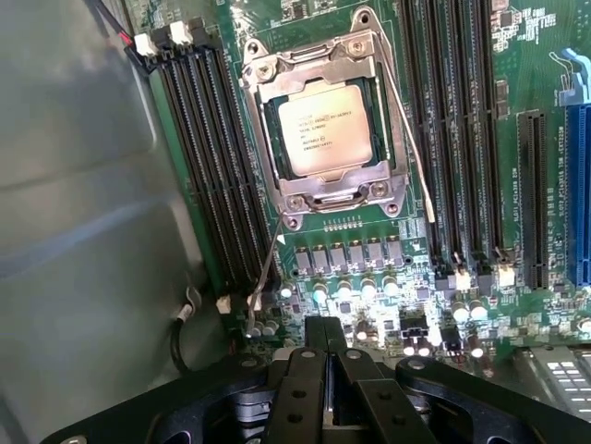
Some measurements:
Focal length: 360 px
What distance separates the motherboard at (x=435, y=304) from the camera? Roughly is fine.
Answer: 0.21 m
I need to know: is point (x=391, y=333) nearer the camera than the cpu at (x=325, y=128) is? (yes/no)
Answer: no
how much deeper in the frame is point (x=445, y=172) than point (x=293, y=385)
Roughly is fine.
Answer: 0.10 m
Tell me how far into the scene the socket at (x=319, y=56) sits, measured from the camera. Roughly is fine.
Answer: 0.18 m
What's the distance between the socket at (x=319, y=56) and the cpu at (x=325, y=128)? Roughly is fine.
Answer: 0.03 m
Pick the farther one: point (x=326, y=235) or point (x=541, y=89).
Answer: point (x=326, y=235)
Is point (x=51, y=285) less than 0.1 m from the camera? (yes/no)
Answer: no
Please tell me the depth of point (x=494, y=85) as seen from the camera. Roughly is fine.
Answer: 0.17 m
